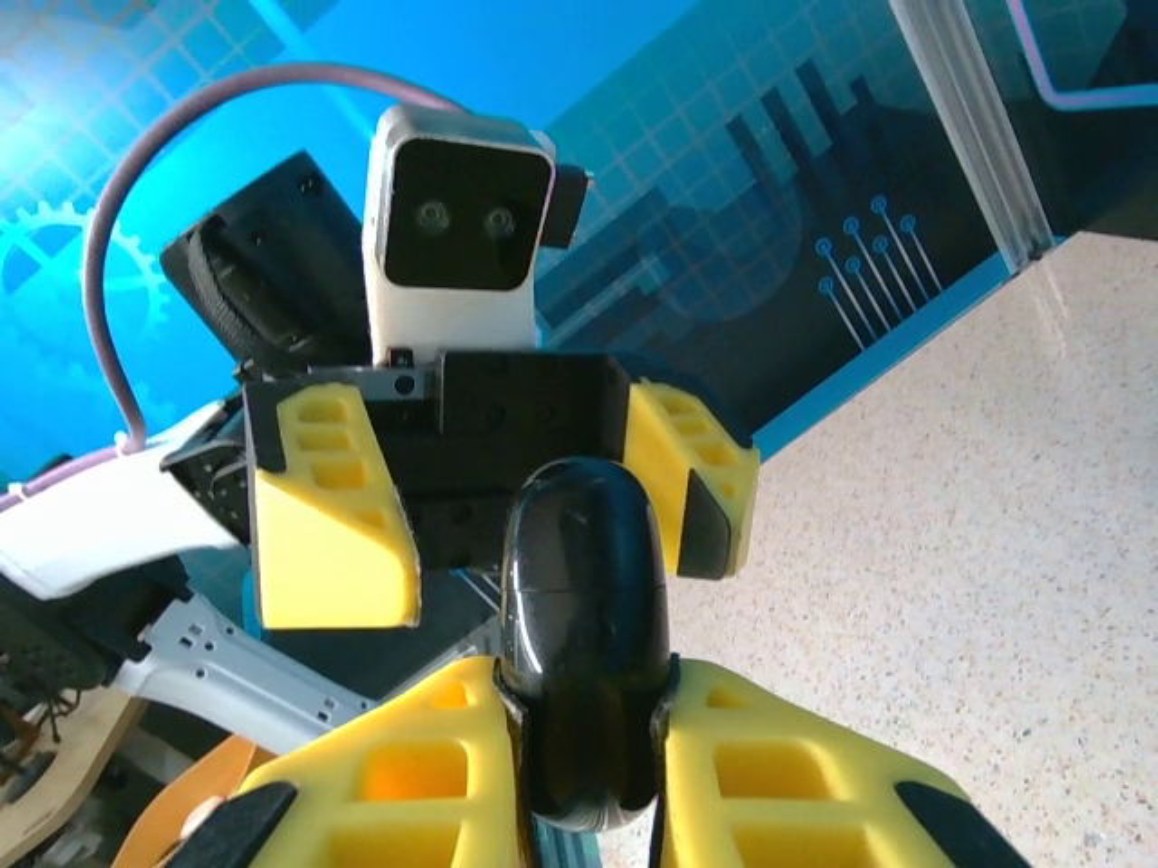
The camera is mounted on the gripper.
required jaw opening for the charging case: 2.0 cm.
the charging case end-to-end length: 4.3 cm.
camera range to the charging case: 7.9 cm.
